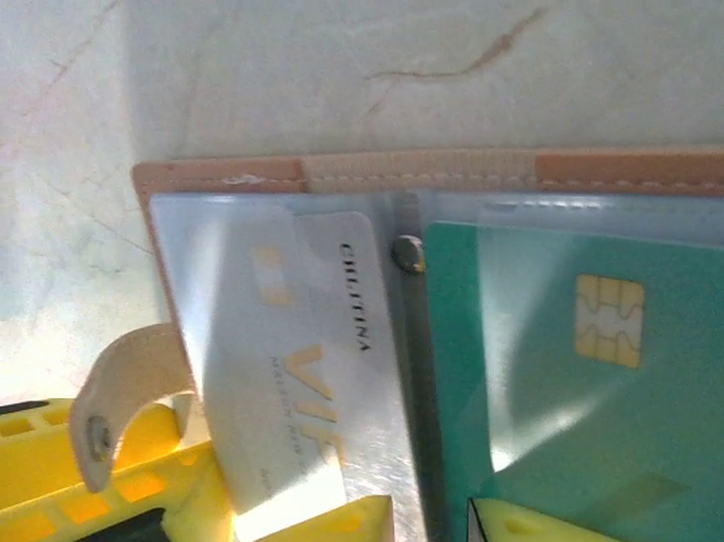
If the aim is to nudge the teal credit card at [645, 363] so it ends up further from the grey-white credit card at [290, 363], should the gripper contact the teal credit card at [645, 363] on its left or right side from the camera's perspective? Left
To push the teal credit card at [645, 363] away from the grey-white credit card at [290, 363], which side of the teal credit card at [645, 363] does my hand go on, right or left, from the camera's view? Left
